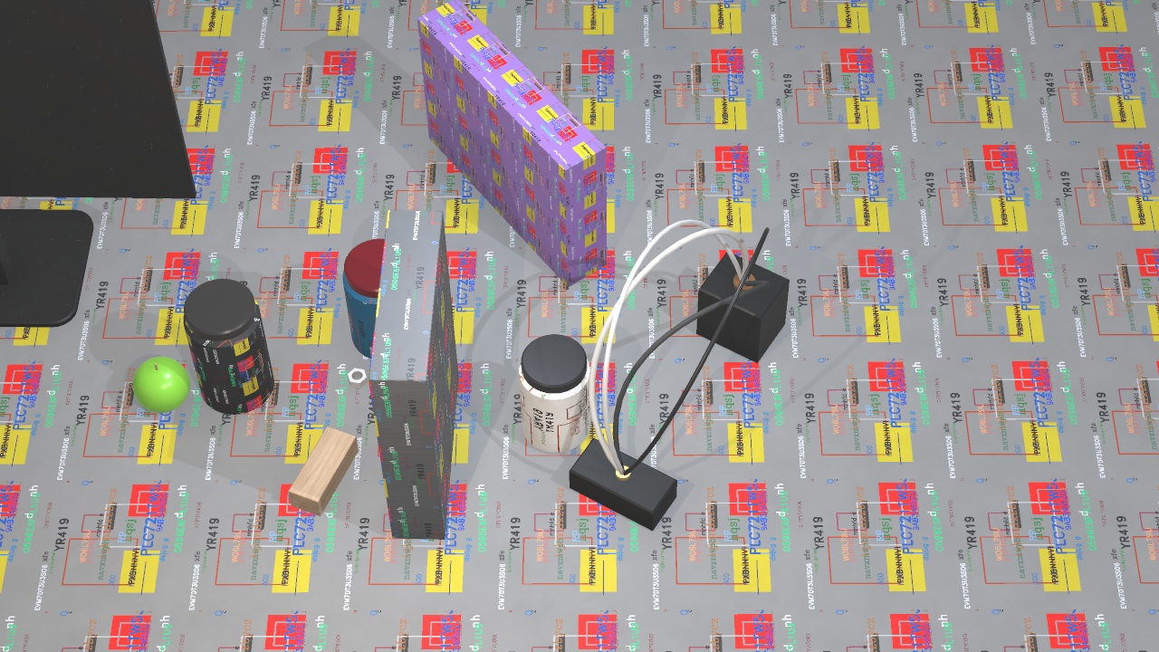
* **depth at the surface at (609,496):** 2.39 m
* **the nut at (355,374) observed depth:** 2.52 m
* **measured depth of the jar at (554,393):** 2.37 m
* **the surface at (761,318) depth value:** 2.46 m
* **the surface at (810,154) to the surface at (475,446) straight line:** 0.58 m
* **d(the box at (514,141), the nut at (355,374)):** 0.32 m
